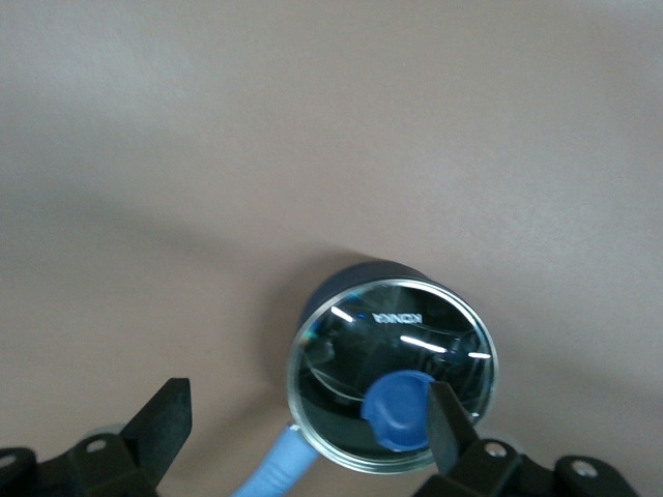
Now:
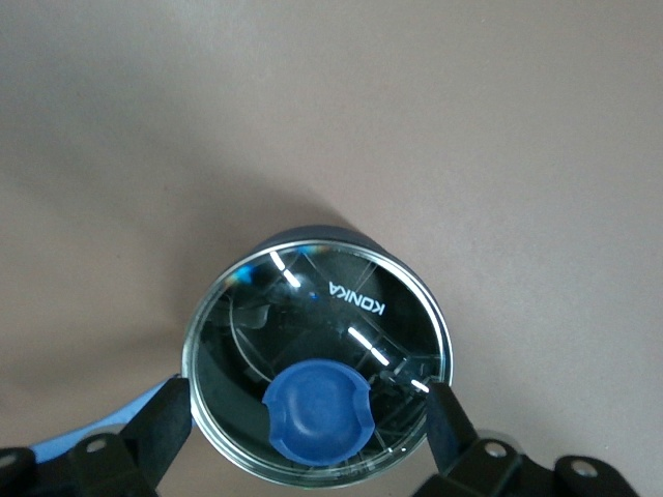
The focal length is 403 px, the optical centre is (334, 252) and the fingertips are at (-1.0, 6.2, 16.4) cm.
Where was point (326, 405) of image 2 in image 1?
[408, 403]
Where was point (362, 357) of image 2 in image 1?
[419, 356]
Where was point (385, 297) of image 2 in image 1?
[418, 308]
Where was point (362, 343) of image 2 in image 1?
[415, 344]
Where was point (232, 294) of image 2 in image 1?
[306, 349]
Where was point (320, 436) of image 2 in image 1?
[414, 425]
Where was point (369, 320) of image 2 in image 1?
[413, 327]
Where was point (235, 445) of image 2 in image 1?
[355, 457]
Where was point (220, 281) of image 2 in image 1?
[297, 344]
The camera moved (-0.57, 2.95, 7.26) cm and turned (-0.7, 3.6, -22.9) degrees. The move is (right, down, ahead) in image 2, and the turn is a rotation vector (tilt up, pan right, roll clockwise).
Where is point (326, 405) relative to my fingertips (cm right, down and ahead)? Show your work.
Same point in image 1: (408, 403)
Lens distortion: small
With the camera's turn undone = (408, 403) rotated by (0.7, -3.6, 22.9) degrees = (320, 409)
Disparity in x = 320 − 326 = -6 px, too small to triangulate
Estimated depth ≈ 19.9 cm
Right of the camera = (x − centre x) × depth / focal length = (326 − 334) × 19.9 / 403 = -0.4 cm
Down from the camera = (y − centre y) × depth / focal length = (405 − 252) × 19.9 / 403 = 7.6 cm
From the fingertips = (right, down, depth) − fingertips = (-0.4, 7.6, 19.9) − (-1.0, 6.2, 16.4) = (0.6, 1.4, 3.5) cm
Is that point where the fingertips would close? no
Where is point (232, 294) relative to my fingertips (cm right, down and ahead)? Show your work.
Same point in image 1: (306, 349)
Lens distortion: small
With the camera's turn undone = (306, 349) rotated by (0.7, -3.6, 22.9) degrees = (246, 321)
Disparity in y = 321 − 294 = 27 px
Pixels from centre = 321 − 252 = 69 px
Depth = (focal length × move down − pixels from centre × move ahead) / disparity = (403 × 2.95 − 69 × 7.26) / 27 = (1188.85 − 500.94) / 27 = 687.91 / 27 = 25.5 cm
Right of the camera = (x − centre x) × depth / focal length = (232 − 334) × 25.5 / 403 = -6.5 cm
Down from the camera = (y − centre y) × depth / focal length = (294 − 252) × 25.5 / 403 = 2.7 cm
From the fingertips = (right, down, depth) − fingertips = (-6.5, 2.7, 25.5) − (-1.0, 6.2, 16.4) = (-5.5, -3.5, 9.1) cm
Is that point where the fingertips would close? no
